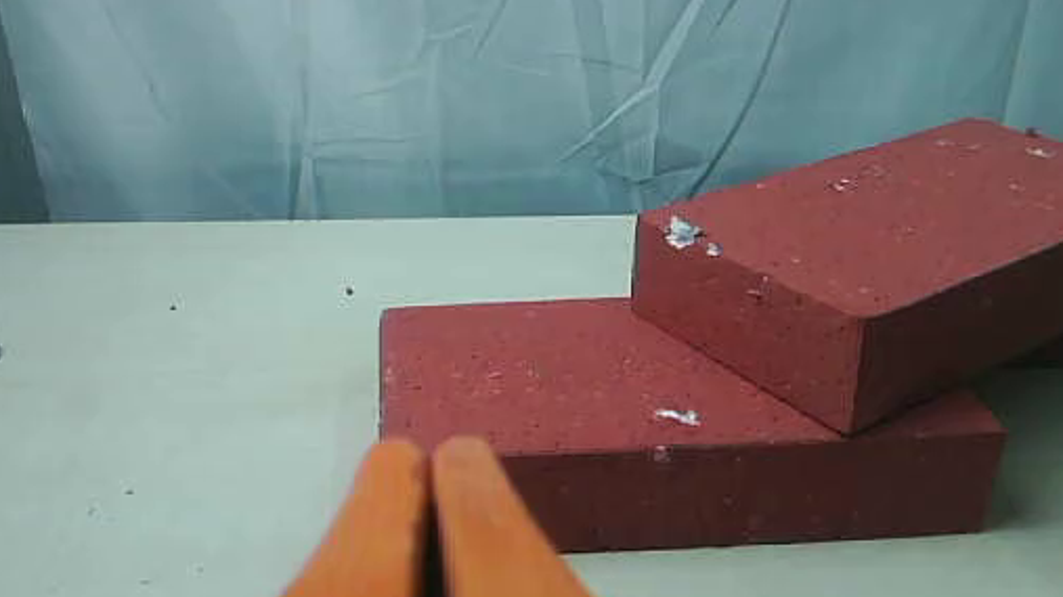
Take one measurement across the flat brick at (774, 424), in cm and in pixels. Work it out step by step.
True span ≈ 23.7 cm
Edge pixels: (380, 424), (999, 424)
Apparent span = 999 - 380 = 619 px
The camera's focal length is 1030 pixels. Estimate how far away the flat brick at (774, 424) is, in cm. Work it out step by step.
Distance from the camera = focal length · true span / apparent span = 1030 · 23.7 / 619 = 39.4 cm
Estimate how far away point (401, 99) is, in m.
0.699
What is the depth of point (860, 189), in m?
0.469
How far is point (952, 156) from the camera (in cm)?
50.0
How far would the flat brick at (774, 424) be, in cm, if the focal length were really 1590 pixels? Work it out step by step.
Distance from the camera = focal length · true span / apparent span = 1590 · 23.7 / 619 = 60.9 cm
